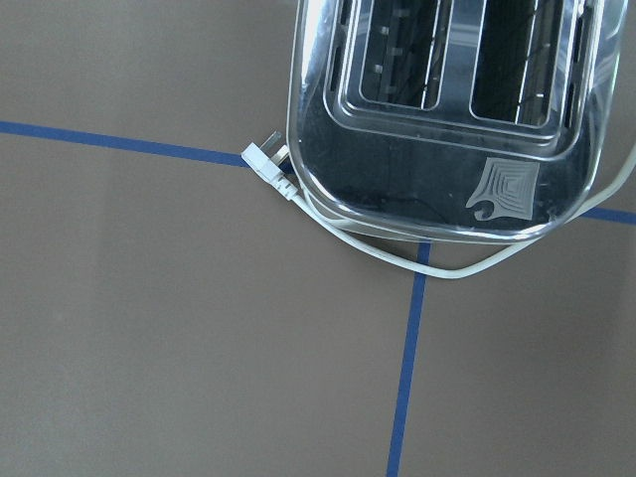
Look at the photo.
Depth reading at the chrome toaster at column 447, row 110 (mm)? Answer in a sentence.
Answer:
The z-distance from the camera to the chrome toaster at column 447, row 110 is 220 mm.
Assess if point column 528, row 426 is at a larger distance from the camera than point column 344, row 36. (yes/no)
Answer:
yes
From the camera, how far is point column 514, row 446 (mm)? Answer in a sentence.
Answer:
In camera coordinates, point column 514, row 446 has a depth of 406 mm.
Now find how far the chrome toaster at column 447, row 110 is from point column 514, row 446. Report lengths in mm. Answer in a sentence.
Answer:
The estimated distance from the chrome toaster at column 447, row 110 to point column 514, row 446 is 311 mm.
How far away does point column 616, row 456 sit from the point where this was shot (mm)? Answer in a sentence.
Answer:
In camera coordinates, point column 616, row 456 has a depth of 409 mm.
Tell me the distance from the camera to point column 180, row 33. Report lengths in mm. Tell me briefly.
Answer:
The scene depth at point column 180, row 33 is 408 mm.
